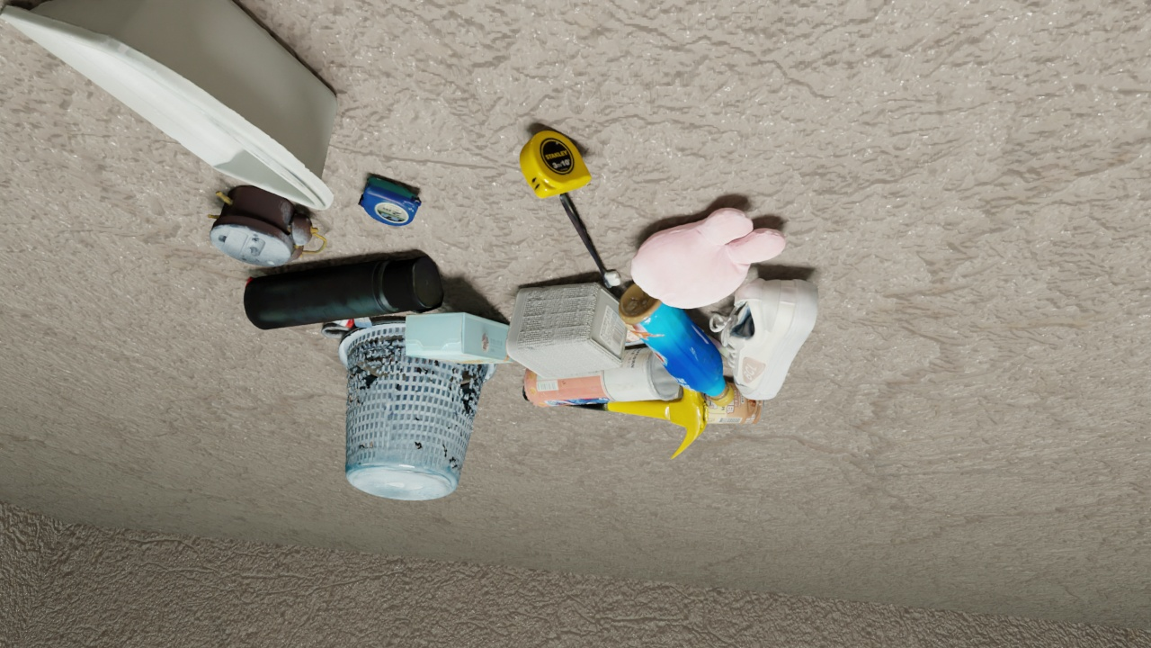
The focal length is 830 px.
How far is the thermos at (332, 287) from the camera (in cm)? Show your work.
Opposite edges: (243, 302), (441, 280)
Real size across the view ~ 23.9 cm
Size in the image = sqrt((441 - 243)**2 + (302 - 280)**2) = 199 px
Distance from the camera = focal length * real size / size in the image = 830 * 23.9 / 199 = 99.7 cm
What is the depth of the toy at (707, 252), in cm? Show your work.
Opposite edges: (637, 285), (780, 232)
Real size across the view ~ 15.5 cm
Size in the image = sqrt((780 - 637)**2 + (285 - 232)**2) = 153 px
Distance from the camera = focal length * real size / size in the image = 830 * 15.5 / 153 = 84.1 cm
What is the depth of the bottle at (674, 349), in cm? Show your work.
Opposite edges: (626, 288), (729, 395)
Real size across the view ~ 17.7 cm
Size in the image = sqrt((729 - 626)**2 + (395 - 288)**2) = 149 px
Distance from the camera = focal length * real size / size in the image = 830 * 17.7 / 149 = 98.6 cm
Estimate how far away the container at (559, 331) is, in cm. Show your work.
Opposite edges: (508, 331), (626, 331)
Real size across the view ~ 13.8 cm
Size in the image = 626 - 508 = 118 px
Distance from the camera = focal length * real size / size in the image = 830 * 13.8 / 118 = 97.1 cm
